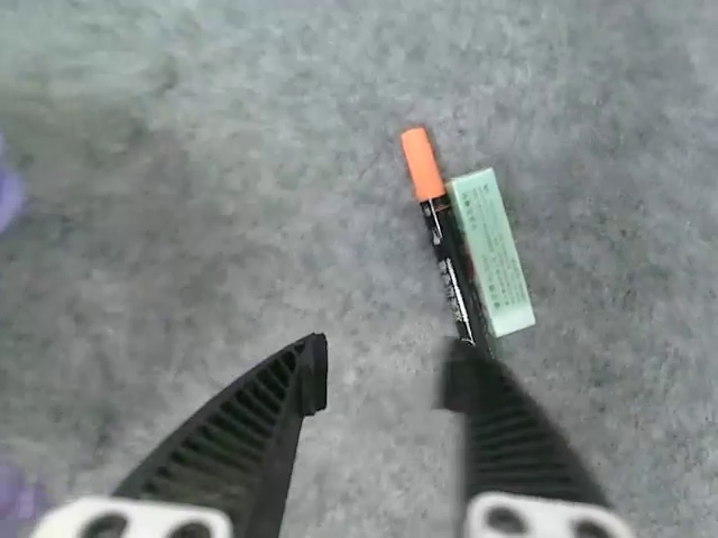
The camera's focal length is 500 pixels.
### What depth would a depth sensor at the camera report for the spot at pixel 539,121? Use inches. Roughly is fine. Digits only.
8

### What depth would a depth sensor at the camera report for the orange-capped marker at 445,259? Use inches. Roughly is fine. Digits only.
8

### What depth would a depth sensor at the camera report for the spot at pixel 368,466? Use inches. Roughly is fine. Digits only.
8

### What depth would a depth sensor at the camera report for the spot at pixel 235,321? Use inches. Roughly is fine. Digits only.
8

